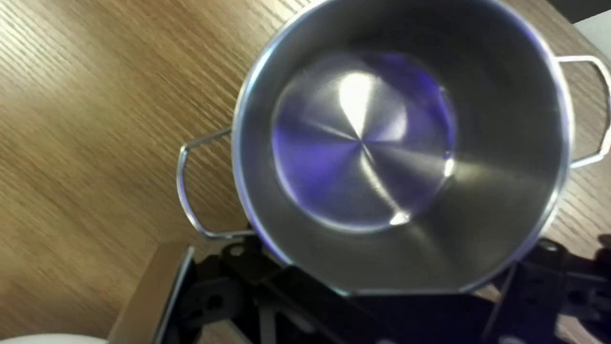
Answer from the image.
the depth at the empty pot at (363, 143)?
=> 160 mm
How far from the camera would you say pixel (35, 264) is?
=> 179 mm
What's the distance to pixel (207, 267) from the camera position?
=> 112 mm
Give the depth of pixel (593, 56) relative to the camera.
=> 165 mm
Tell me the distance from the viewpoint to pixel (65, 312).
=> 182 mm
